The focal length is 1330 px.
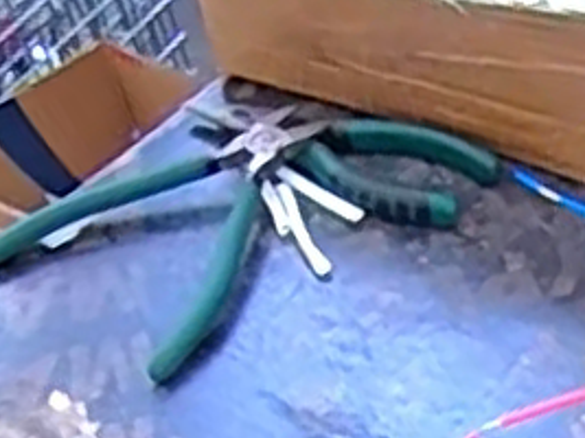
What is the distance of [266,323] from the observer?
20.96 inches

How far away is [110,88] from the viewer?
126.4 cm

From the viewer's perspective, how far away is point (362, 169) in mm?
601

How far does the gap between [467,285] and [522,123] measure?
80 mm

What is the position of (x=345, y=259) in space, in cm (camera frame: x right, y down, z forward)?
(2.2, 1.7, 55.8)

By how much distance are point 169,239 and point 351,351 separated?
0.11 metres

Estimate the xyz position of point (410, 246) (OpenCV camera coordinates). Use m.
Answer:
(0.049, 0.011, 0.553)

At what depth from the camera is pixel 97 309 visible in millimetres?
555

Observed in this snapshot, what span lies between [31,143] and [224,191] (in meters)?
0.72

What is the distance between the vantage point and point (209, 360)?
0.53m

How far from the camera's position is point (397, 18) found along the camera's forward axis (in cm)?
56.6

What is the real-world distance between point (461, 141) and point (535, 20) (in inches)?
3.33

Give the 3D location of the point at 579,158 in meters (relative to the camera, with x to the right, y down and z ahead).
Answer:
(0.123, -0.026, 0.559)

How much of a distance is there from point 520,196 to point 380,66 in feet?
0.29

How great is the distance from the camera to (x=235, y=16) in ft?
2.09

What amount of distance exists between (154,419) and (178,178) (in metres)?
0.14

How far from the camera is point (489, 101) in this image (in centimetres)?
56.4

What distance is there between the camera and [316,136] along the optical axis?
0.60 m
